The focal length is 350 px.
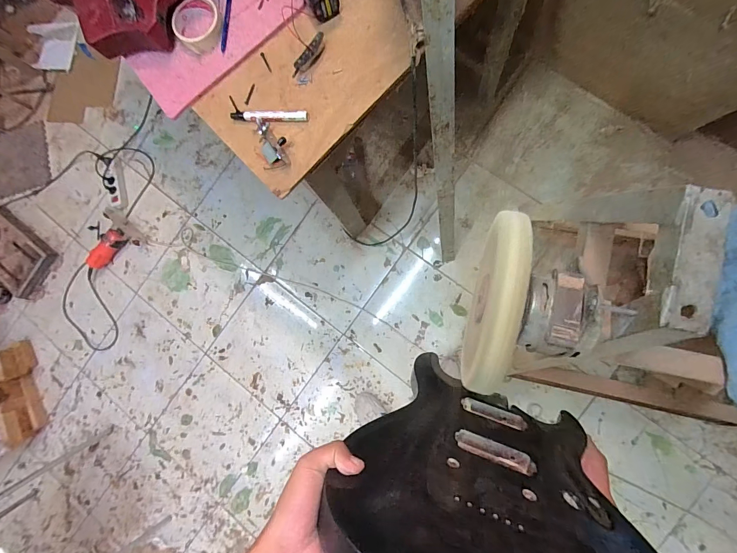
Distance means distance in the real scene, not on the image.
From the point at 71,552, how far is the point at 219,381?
2.860 feet

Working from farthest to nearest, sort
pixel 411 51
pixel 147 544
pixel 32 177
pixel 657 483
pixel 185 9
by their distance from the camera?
pixel 32 177, pixel 147 544, pixel 657 483, pixel 185 9, pixel 411 51

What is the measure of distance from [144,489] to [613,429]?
170.8cm

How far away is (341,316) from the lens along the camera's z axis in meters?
1.291

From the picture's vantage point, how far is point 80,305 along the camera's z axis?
1433 millimetres

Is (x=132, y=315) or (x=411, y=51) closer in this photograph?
(x=411, y=51)

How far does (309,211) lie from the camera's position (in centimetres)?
132.0

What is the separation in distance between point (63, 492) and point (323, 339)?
4.022 feet

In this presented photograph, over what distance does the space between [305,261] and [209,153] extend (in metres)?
0.594

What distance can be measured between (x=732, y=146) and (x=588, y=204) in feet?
3.258

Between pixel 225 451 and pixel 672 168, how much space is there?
185.6cm

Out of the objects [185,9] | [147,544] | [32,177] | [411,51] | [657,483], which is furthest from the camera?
[32,177]

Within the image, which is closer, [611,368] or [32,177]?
[611,368]

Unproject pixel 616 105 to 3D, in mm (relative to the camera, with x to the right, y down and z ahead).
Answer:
(842, -582, 1173)

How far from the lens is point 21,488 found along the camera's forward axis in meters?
1.346

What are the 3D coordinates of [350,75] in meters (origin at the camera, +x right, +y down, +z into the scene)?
(-0.032, -0.354, 0.608)

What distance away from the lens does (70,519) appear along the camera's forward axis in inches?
53.60

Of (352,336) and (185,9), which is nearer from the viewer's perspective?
(185,9)

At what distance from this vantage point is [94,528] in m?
1.339

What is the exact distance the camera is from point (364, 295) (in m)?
1.286

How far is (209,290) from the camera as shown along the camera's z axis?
1.362 metres

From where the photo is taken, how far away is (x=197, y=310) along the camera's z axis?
4.488 ft

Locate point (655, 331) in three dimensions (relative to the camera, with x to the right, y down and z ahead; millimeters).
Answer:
(316, 60, 381)
